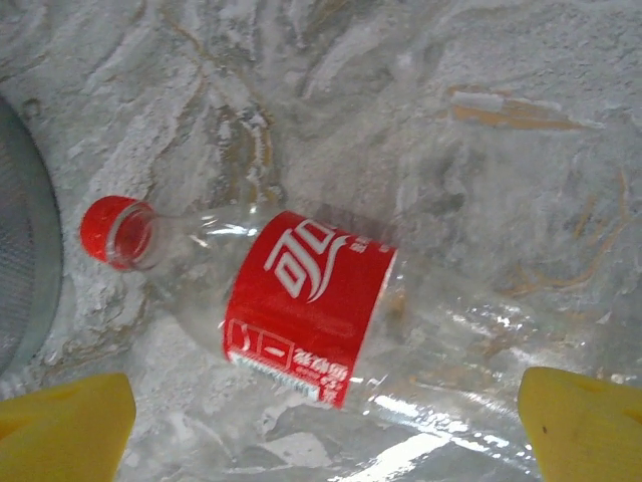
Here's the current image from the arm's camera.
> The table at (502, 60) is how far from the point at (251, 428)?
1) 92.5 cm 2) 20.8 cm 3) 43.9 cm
2) 20.8 cm
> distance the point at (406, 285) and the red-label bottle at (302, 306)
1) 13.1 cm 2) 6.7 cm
2) 6.7 cm
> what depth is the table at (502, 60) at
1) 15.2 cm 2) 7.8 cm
1) 15.2 cm
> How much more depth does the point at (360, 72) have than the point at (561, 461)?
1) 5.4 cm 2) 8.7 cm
2) 8.7 cm
